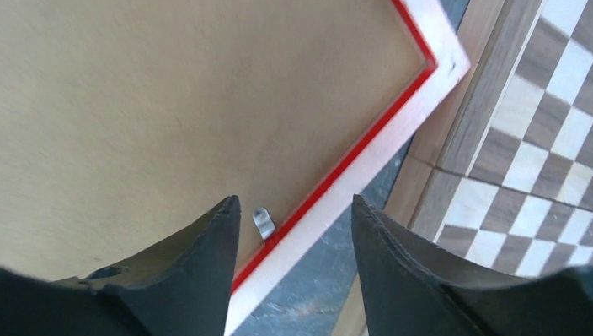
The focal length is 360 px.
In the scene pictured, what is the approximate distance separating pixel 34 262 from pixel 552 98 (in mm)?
268

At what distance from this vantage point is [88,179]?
13.7cm

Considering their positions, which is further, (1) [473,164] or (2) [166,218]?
(1) [473,164]

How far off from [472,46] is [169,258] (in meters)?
0.178

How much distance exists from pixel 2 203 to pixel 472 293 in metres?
0.150

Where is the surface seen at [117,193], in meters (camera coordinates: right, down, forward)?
(-0.070, 0.010, 0.143)

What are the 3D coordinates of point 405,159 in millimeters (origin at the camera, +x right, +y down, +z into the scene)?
(62, -5, 205)

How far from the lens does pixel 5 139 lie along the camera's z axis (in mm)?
121

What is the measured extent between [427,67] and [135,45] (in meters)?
0.131

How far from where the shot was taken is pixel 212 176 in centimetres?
15.6

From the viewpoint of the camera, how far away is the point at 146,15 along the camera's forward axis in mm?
125

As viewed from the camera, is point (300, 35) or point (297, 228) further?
point (297, 228)

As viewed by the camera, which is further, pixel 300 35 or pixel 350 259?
pixel 350 259

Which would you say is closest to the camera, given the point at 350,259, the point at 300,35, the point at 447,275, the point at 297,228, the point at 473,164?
the point at 447,275

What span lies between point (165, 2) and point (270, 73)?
0.152ft

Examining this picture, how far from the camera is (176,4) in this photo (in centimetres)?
12.8

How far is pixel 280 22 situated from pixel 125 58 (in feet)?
0.195

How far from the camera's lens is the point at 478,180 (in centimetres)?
20.3

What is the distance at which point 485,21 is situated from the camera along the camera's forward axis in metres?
0.181

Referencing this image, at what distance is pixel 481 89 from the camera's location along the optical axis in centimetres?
18.2

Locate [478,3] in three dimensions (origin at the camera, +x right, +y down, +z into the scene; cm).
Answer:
(9.5, -8.5, 18.6)

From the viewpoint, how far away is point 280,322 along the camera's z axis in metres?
0.216

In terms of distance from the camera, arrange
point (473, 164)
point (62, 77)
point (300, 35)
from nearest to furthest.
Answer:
point (62, 77) → point (300, 35) → point (473, 164)
